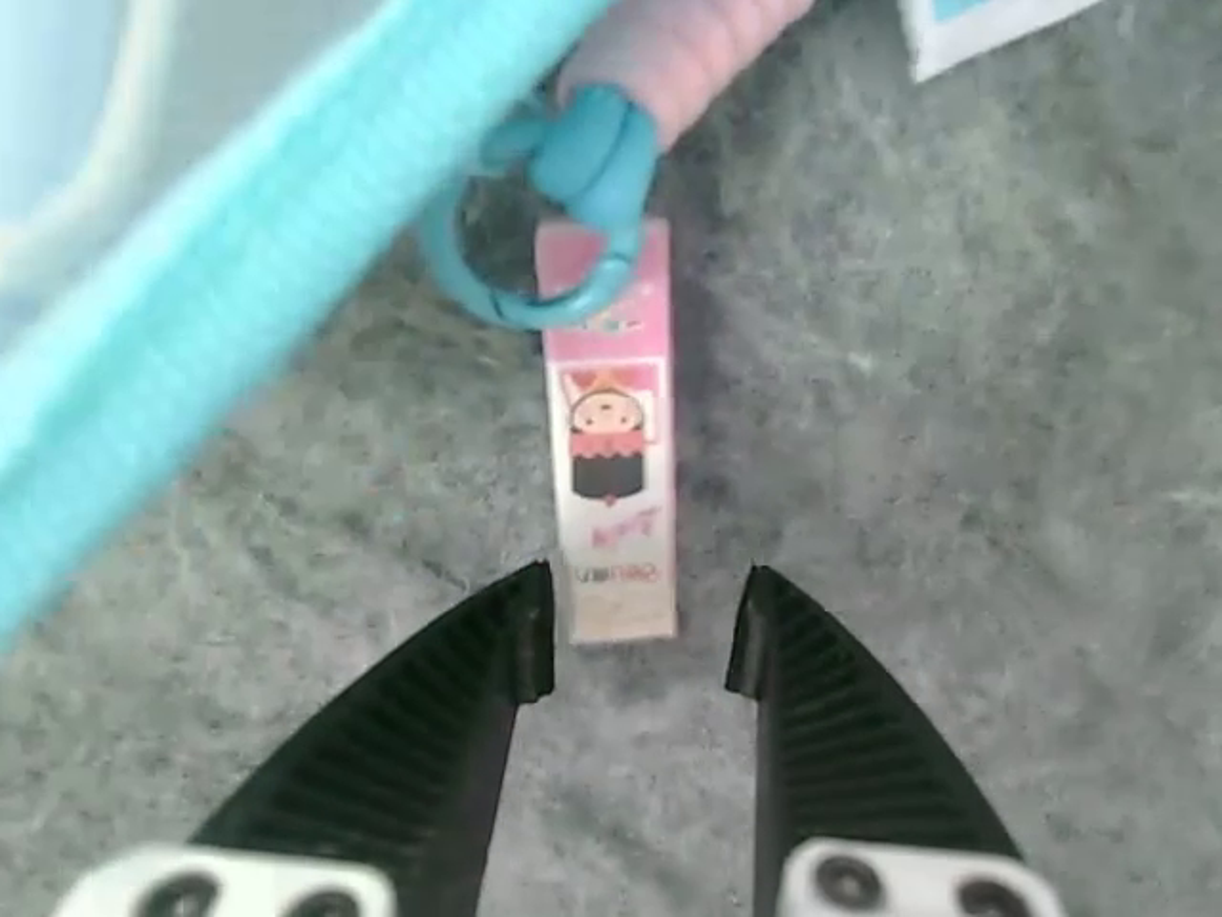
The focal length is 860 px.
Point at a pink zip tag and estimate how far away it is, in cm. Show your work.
Pixel: (608, 363)
Endpoints: (550, 433), (673, 430)
Span in the image = sqrt((673 - 550)**2 + (433 - 430)**2) = 123 px
True span ~ 1.7 cm
Distance = focal length * true span / span in the image = 860 * 1.7 / 123 = 11.9 cm
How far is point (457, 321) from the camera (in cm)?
12.9
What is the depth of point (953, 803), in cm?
8.5
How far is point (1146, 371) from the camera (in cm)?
13.9
